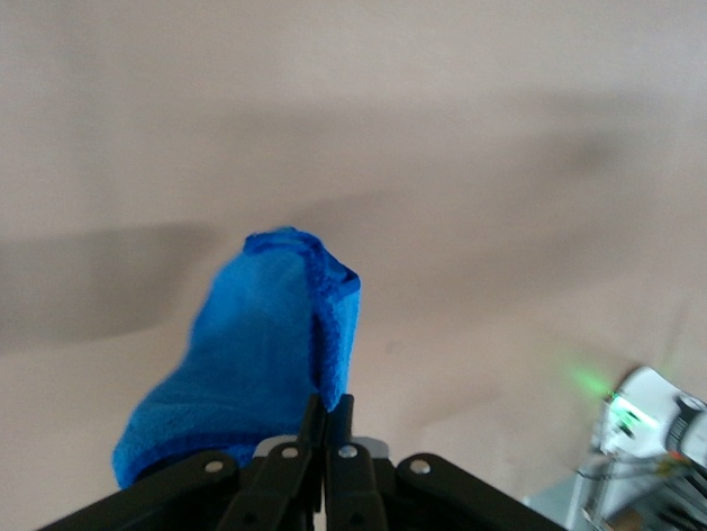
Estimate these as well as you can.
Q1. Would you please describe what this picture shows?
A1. A black gripper holds a bunched blue cloth against a plain beige background, with some white equipment and a green light at the lower right.

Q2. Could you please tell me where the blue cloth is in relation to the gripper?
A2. The blue cloth is held between the tips of the gripper's black fingers.

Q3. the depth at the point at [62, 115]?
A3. 37.4 cm

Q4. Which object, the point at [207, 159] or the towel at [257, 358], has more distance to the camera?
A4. The point at [207, 159]

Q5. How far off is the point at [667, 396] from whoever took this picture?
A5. 92.8 cm

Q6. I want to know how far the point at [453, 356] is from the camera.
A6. 69.8 cm

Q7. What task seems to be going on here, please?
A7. The robot seems to be picking up or moving a blue cloth.

